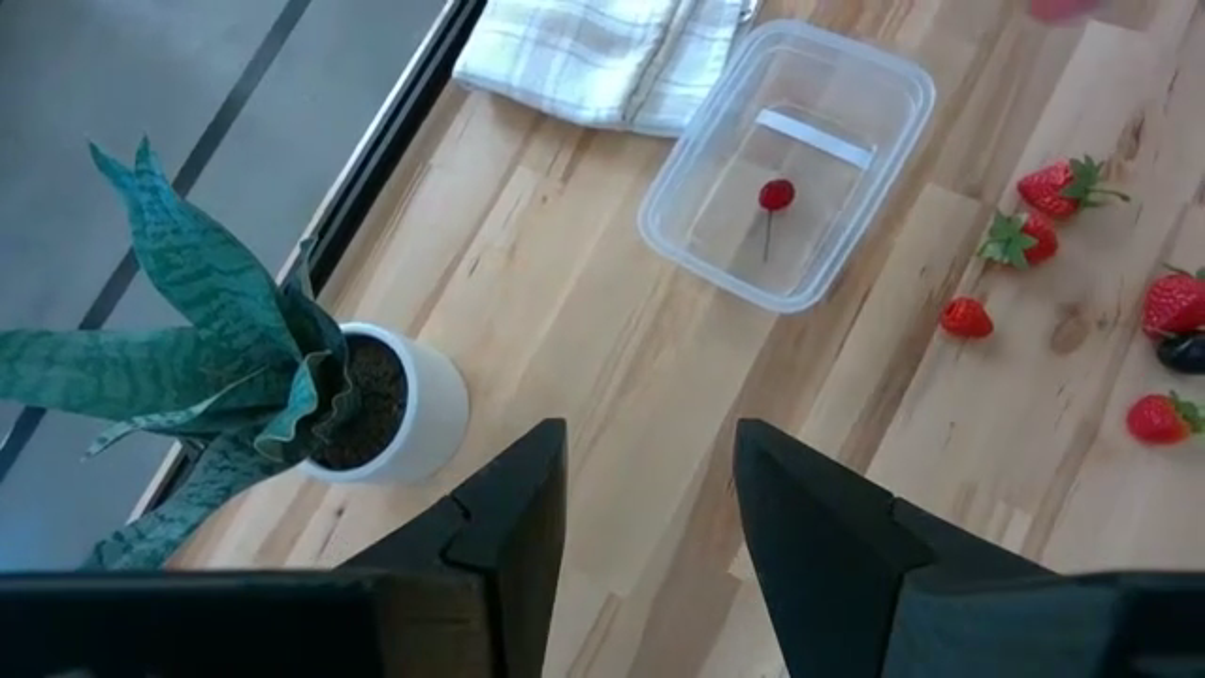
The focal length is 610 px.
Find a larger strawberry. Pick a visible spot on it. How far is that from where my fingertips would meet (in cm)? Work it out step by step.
Where the fingertips would meet: at (663, 450), depth ≈ 11.0 cm
Larger strawberry: at (1173, 302), depth ≈ 33.0 cm
Forward = object depth − fingertip depth = 33.0 − 11.0 = 22.0 cm
Right of the fingertips ≈ 30.0 cm
Down from the fingertips ≈ -4.2 cm
Total distance = √(forward² + right² + down²) = √(22.0² + 30.0² + (-4.2)²) = 37.4 cm
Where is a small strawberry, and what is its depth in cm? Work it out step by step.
Location: (1057, 189)
Edges: (1064, 161), (1078, 212)
Size in pixels = √((1078 − 1064)² + (212 − 161)²) = 53 px
True size ≈ 3.2 cm
Distance = focal length × true size / size in pixels = 610 × 3.2 / 53 = 36.8 cm
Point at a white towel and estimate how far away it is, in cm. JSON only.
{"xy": [609, 63], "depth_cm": 43.8}
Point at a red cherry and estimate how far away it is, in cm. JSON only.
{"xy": [776, 198], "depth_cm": 39.8}
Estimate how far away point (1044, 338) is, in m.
0.36
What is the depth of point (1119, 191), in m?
0.37
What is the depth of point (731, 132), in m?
0.43
